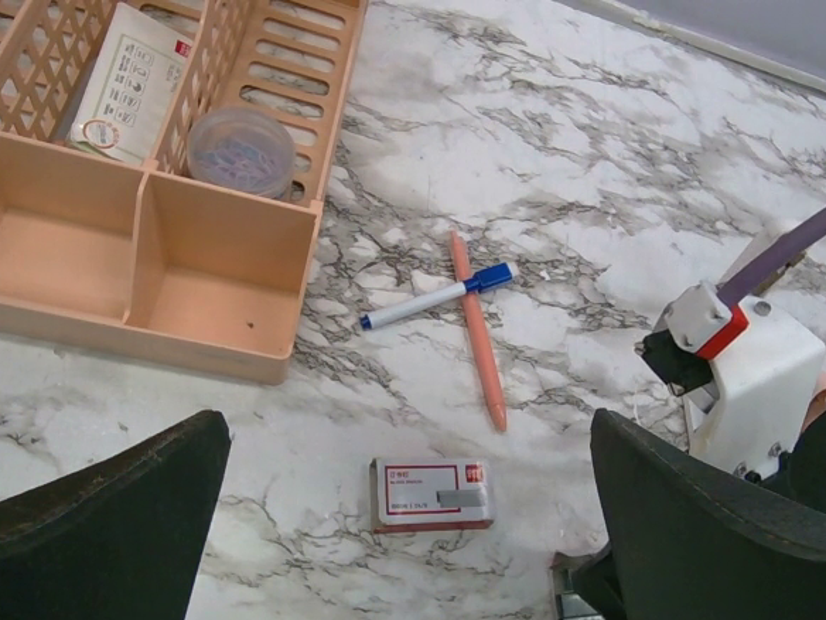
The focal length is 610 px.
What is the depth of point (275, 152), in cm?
35.6
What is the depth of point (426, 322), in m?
0.401
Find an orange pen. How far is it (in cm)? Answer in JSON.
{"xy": [474, 322], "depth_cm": 40.1}
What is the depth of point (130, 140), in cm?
33.5
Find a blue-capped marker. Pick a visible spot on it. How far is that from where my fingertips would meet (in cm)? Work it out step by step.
Where the fingertips would meet: at (407, 424), depth ≈ 14.9 cm
Blue-capped marker: at (491, 276), depth ≈ 40.1 cm
Forward = object depth − fingertip depth = 40.1 − 14.9 = 25.2 cm
Right of the fingertips ≈ 4.3 cm
Down from the fingertips ≈ -6.5 cm
Distance = √(forward² + right² + down²) = √(25.2² + 4.3² + (-6.5)²) = 26.4 cm
